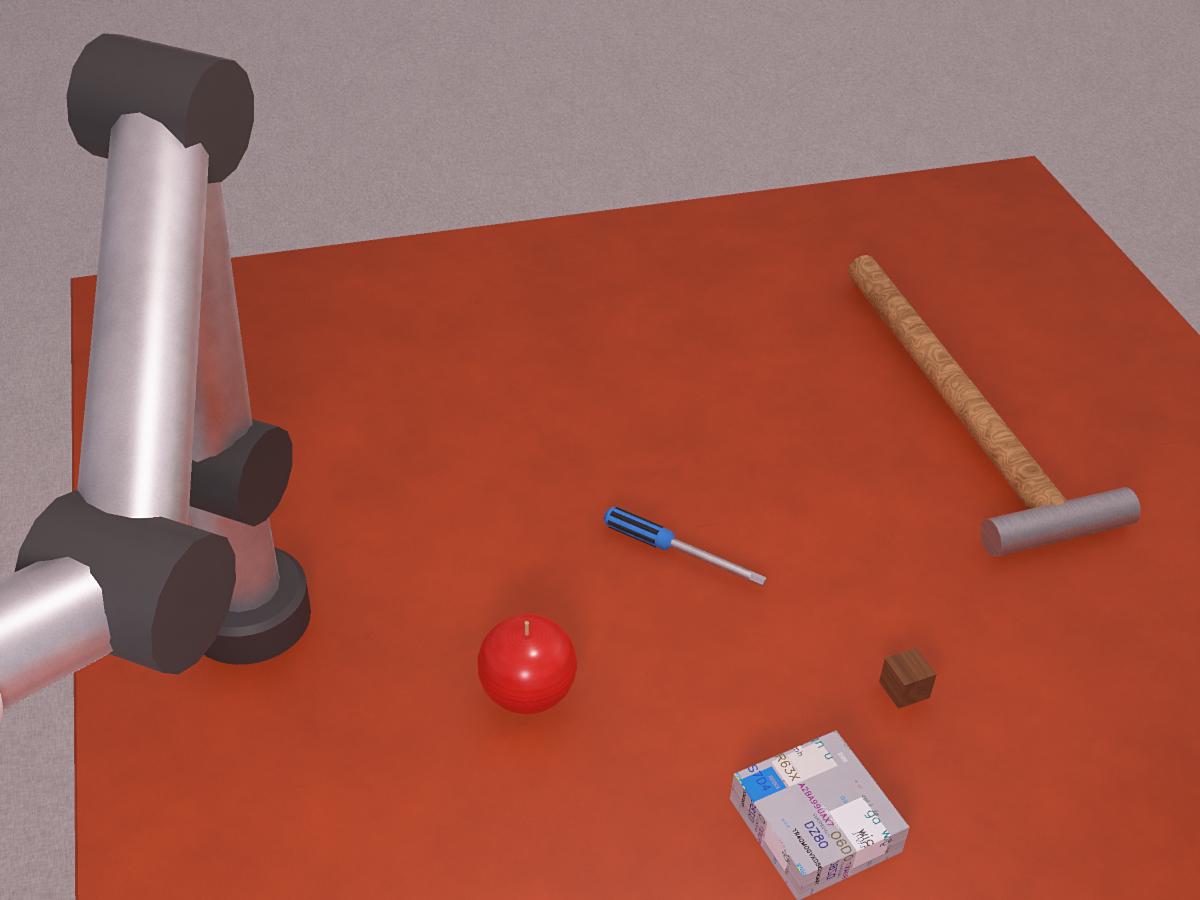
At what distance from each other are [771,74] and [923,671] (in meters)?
2.686

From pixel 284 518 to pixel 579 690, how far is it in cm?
25.3

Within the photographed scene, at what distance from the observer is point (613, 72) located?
3364 millimetres

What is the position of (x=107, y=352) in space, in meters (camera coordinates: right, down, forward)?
(-0.210, -0.042, 0.621)

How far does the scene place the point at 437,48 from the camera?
342.7 cm

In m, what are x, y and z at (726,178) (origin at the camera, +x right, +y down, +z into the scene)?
(0.264, -0.567, 3.040)

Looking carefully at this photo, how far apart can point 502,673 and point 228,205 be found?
2.254m

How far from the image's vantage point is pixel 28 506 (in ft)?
7.467

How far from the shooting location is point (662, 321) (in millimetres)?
1188

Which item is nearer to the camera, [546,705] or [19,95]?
[546,705]

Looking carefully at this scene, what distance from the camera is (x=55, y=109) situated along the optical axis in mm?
3172

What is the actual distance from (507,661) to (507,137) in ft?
7.938

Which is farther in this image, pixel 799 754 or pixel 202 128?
pixel 799 754

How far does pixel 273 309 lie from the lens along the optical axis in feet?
3.890

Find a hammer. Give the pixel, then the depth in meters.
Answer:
(994, 437), 1.059 meters

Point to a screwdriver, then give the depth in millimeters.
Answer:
(668, 540), 989 millimeters

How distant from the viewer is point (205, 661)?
0.916m

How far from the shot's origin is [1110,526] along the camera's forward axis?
1.010 meters
